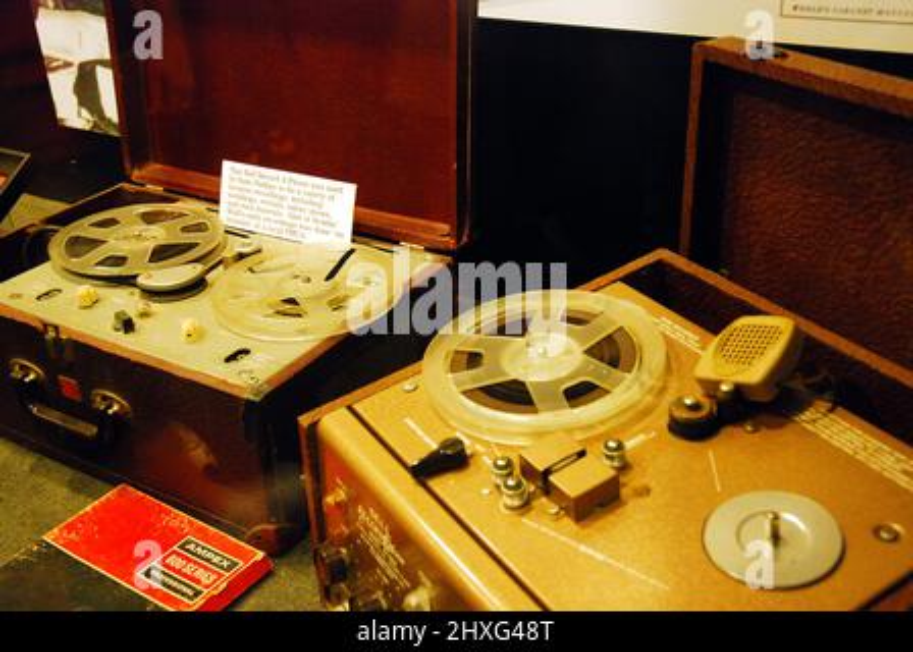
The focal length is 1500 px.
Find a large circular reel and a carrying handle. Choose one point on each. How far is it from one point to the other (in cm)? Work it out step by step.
Large circular reel: at (545, 365), depth ≈ 110.1 cm
Carrying handle: at (64, 420), depth ≈ 126.8 cm
Offset across the image ≈ 40.0 cm
Depth offset = 126.8 − 110.1 = 16.7 cm
Distance = √(offset across the image² + depth offset²) = √(40.0² + 16.7²) = 43.3 cm
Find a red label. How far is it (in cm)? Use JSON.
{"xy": [159, 551], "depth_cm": 120.0}
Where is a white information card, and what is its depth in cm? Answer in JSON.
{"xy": [286, 204], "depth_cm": 138.0}
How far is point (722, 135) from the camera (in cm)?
118.5
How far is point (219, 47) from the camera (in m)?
1.40
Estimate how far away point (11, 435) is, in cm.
135.1
